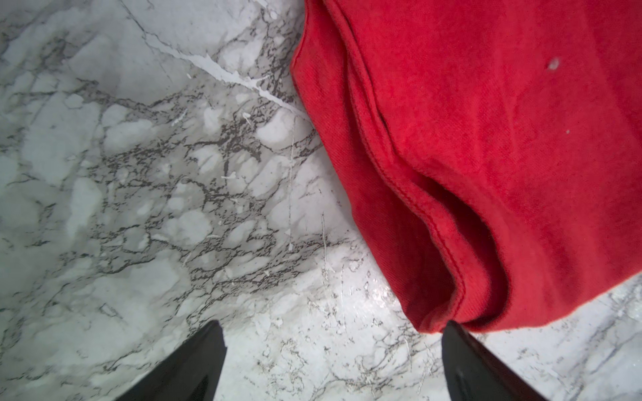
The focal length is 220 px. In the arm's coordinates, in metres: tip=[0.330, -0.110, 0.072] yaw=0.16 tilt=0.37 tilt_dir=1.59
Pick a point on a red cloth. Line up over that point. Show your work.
Red cloth: at (473, 105)
Going straight down, the gripper lands at: (322, 269)
Gap right in the picture: about 0.093 m
Gap up in the picture: about 0.103 m
Picture right, in the arm's axes = (cos(yaw), sin(yaw)) = (cos(0.16), sin(0.16)) = (0.987, 0.159)
Picture up, in the arm's axes = (-sin(yaw), cos(yaw)) = (-0.159, 0.987)
Move = gap right * picture right + gap up * picture up = 0.093 * (0.987, 0.159) + 0.103 * (-0.159, 0.987) = (0.075, 0.116) m
New position = tip + move = (0.330, -0.110) + (0.075, 0.116) = (0.405, 0.006) m
Length of the move = sqrt(0.075^2 + 0.116^2) = 0.138 m
Already lined up (within 0.02 m)? 0.138 >= 0.02, so no
